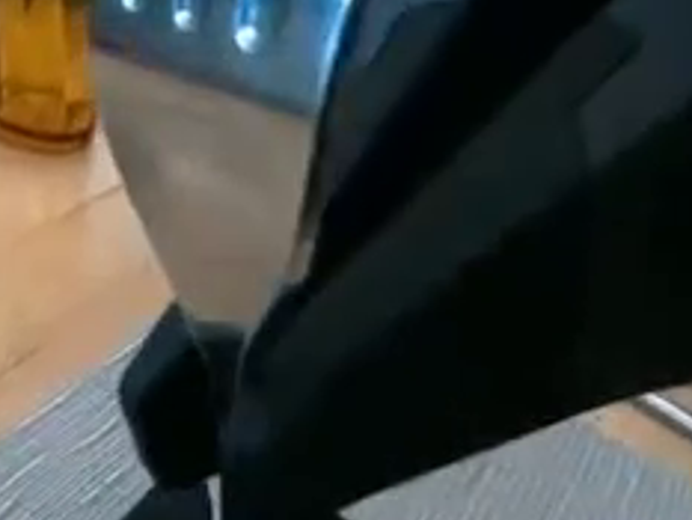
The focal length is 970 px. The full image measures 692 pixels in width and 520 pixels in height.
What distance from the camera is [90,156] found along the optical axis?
1.578ft

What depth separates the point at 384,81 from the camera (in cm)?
7.9

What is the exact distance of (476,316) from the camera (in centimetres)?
7.6

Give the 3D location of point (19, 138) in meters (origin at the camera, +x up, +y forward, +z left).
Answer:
(0.063, 0.472, 0.165)

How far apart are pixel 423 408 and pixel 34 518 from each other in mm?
238

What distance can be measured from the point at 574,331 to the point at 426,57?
0.082 ft

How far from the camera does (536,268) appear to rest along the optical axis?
7.6 centimetres

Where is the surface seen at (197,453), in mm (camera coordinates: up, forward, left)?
(-20, 99, 16)

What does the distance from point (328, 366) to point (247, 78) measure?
2.4cm

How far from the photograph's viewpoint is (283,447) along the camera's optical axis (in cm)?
7.7

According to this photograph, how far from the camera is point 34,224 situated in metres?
0.417

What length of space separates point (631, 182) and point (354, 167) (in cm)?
2.0

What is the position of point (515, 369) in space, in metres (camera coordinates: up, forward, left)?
(-0.009, 0.081, -0.013)

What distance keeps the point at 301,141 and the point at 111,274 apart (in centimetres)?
34.2

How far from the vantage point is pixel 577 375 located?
0.280 feet

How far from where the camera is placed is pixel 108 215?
44.1 cm

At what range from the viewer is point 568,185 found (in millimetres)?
73

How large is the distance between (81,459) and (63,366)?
0.047m
